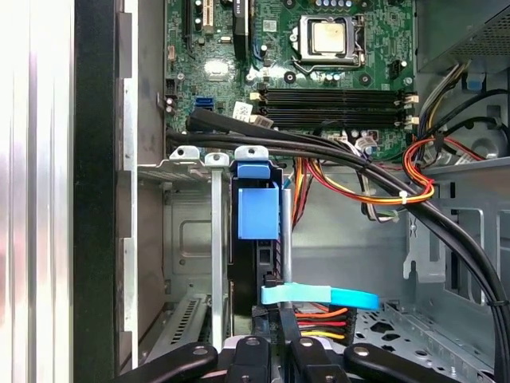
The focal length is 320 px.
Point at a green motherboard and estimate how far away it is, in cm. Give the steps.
Location: (204, 71)
Edges: (166, 65), (413, 65)
Size in pixels = 413 - 166 = 247 px
Physical size ≈ 24.5 cm
Depth = focal length · physical size / size in pixels = 320 · 24.5 / 247 = 31.7 cm
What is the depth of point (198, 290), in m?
0.31
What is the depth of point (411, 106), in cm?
30.1
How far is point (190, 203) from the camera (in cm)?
31.2
